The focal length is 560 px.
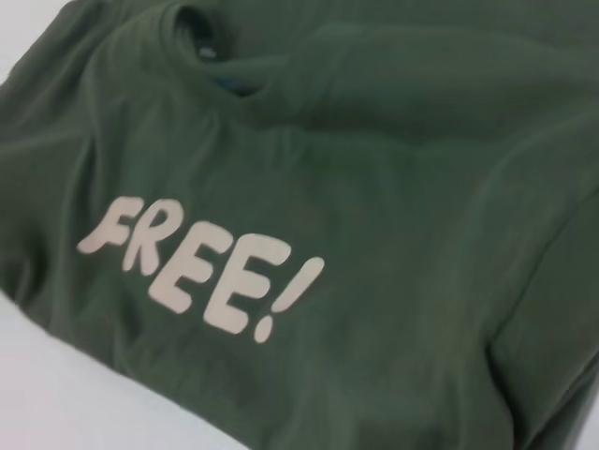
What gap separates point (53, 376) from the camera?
0.328 metres

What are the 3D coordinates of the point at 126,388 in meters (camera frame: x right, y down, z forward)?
(-0.093, 0.084, 0.297)

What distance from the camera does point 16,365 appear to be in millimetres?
350

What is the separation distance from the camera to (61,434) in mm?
305

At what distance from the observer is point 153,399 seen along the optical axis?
286 millimetres

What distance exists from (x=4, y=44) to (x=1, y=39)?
0.019 meters

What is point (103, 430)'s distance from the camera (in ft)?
0.957

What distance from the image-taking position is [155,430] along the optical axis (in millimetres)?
276

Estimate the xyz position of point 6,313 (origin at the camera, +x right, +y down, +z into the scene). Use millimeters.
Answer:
(-198, 58, 378)

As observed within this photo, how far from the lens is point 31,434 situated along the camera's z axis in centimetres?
31.5

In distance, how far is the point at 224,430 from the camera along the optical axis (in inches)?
10.16

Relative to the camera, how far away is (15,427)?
32.4cm

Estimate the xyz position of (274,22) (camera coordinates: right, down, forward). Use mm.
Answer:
(-20, -132, 371)
